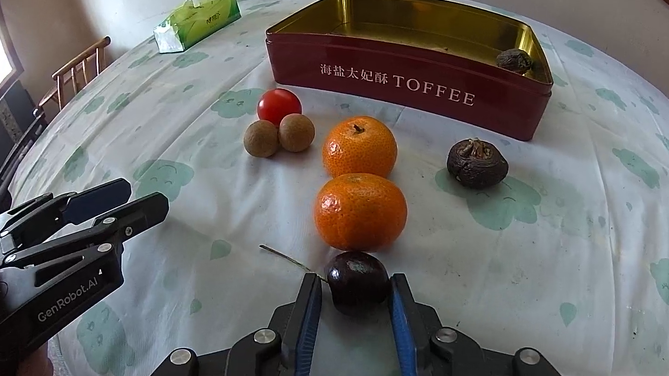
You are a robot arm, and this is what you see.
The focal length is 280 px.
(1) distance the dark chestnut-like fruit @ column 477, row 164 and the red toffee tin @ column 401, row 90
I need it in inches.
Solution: 3.5 inches
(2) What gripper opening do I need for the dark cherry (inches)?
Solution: 1.0 inches
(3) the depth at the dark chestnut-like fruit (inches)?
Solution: 5.8 inches
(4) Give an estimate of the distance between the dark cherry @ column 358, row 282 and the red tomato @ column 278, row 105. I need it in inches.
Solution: 5.2 inches
